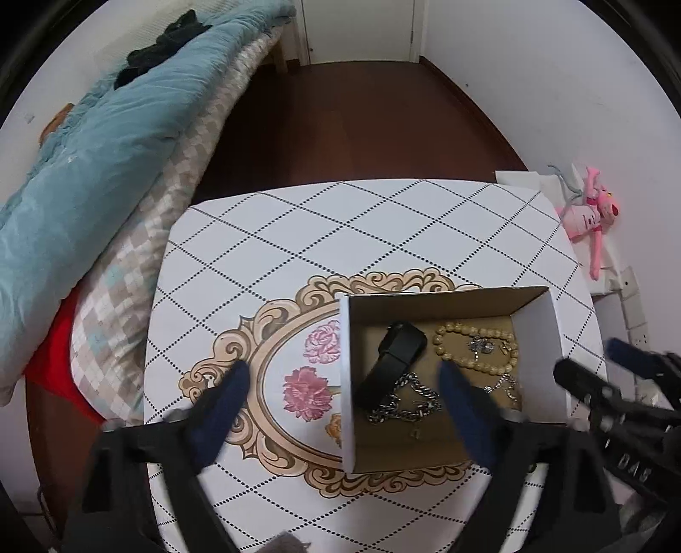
range to the spot at pixel (157,190):
0.326 m
distance the spot at pixel (305,128) to the spot at pixel (157,190):
0.947 m
range the spot at pixel (205,112) to the spot at pixel (186,104):
0.136 m
the spot at pixel (305,128) camera range:
1.053 m
the spot at pixel (253,296) depth estimate:
0.256 m
viewer distance to the spot at pixel (205,112):
0.431 m
depth of the spot at pixel (259,156):
0.990 m
distance camera to the spot at pixel (186,104):
0.318 m
